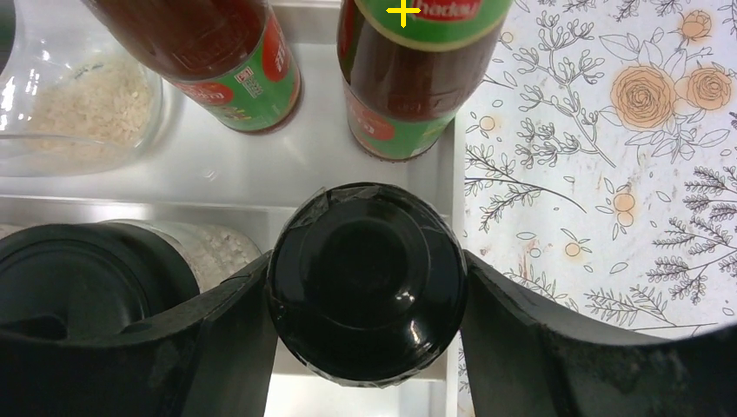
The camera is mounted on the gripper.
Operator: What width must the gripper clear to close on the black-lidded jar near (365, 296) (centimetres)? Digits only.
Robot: 5.6
